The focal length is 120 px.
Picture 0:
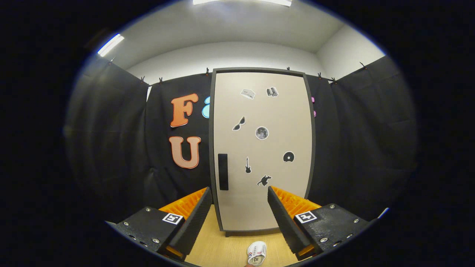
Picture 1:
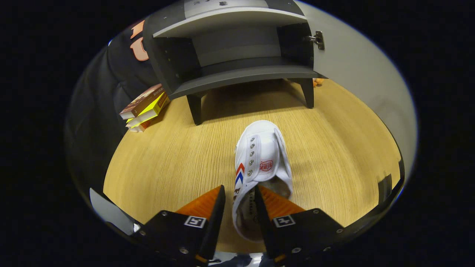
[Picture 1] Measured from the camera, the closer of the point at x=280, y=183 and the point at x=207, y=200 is the point at x=207, y=200.
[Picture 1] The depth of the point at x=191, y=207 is 85 millimeters.
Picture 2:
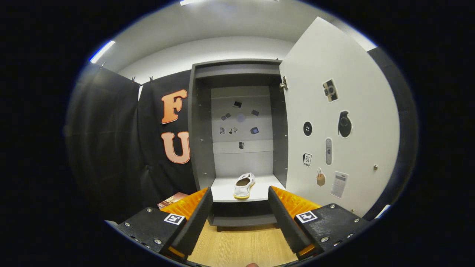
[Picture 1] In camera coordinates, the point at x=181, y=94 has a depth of 179 millimeters.
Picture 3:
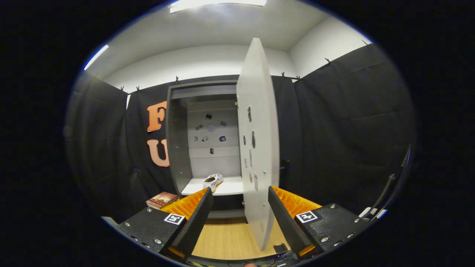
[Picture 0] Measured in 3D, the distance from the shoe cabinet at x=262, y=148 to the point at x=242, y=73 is 331 millimeters.
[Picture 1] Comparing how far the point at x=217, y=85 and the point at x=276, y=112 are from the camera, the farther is the point at x=276, y=112.
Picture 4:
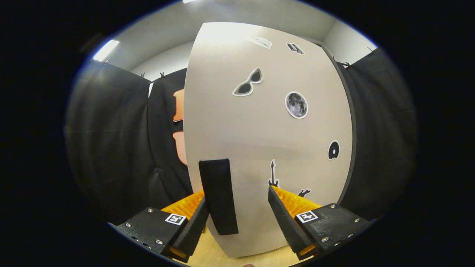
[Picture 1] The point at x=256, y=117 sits 243 millimeters from the camera.
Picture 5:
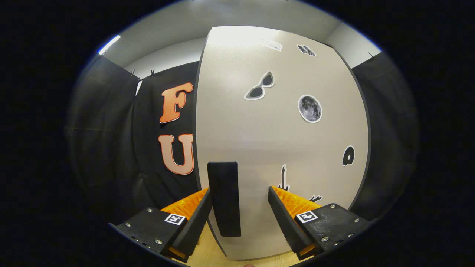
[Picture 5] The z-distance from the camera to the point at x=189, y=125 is 738 millimeters.
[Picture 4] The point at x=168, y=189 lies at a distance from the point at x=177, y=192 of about 103 millimeters.
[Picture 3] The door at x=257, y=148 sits 264 millimeters from the camera.
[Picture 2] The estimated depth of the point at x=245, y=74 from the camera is 414 millimeters.
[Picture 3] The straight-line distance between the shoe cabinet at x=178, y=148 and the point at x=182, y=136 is 113 millimeters.
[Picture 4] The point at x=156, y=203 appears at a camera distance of 836 millimeters.
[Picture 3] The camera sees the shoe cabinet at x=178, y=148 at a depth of 632 millimeters.
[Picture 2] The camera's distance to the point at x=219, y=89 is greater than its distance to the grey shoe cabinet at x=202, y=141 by 172 millimeters.
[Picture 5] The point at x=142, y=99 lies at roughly 782 millimeters from the camera.
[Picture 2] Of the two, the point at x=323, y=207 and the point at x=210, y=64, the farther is the point at x=210, y=64.
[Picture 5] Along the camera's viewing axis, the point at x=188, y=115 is 740 millimeters out.
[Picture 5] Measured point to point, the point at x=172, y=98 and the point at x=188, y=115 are 234 millimeters apart.
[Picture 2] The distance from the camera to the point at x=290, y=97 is 373 millimeters.
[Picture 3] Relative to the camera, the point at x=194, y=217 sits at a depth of 78 millimeters.
